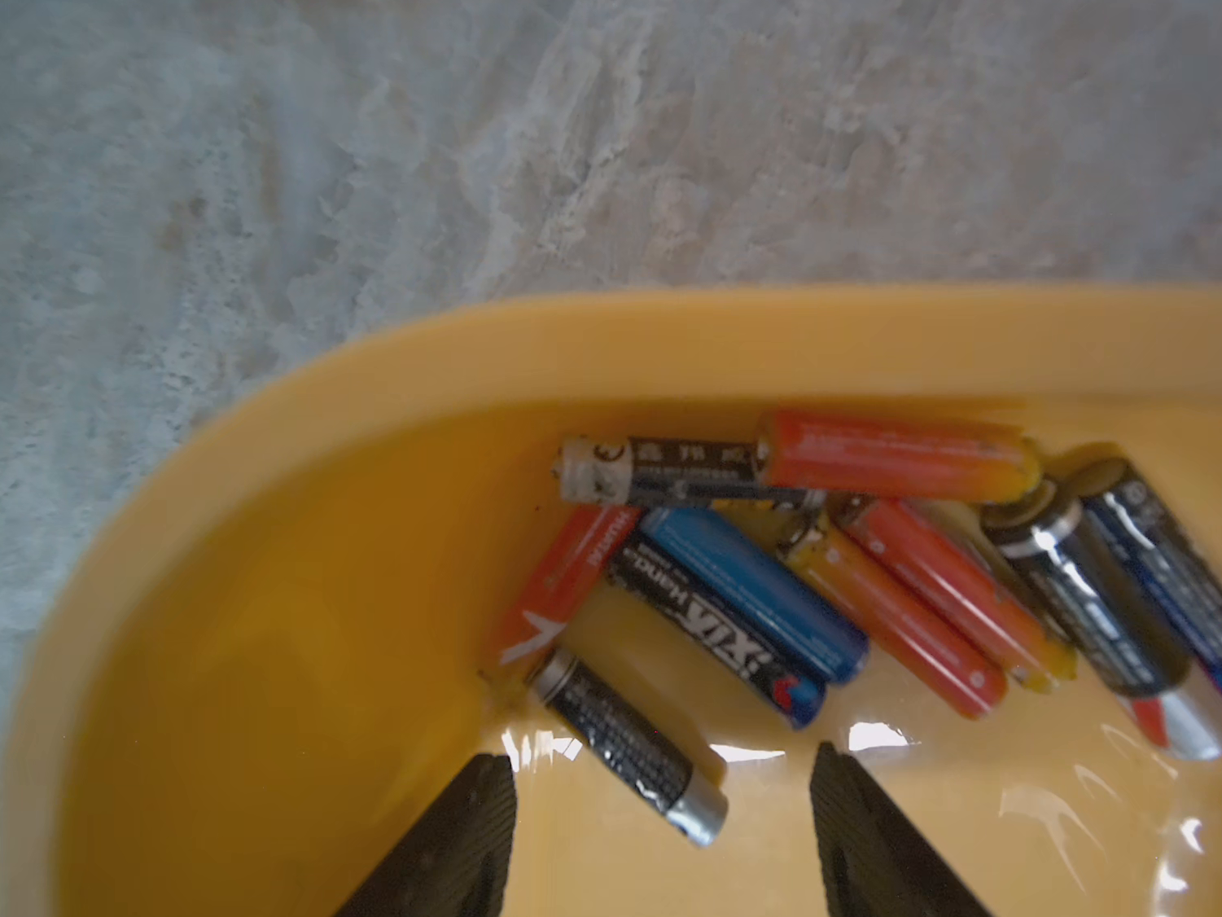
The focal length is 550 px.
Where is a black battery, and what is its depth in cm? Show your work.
Position in the image: (624, 737)
Opposite edges: (544, 667), (721, 828)
Size in pixels = sqrt((721 - 544)^2 + (828 - 667)^2) = 239 px
Actual size: about 4.4 cm
Depth = focal length * actual size / size in pixels = 550 * 4.4 / 239 = 10.1 cm
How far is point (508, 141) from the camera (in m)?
0.089
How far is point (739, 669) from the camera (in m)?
0.095
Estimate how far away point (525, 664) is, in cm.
9.9
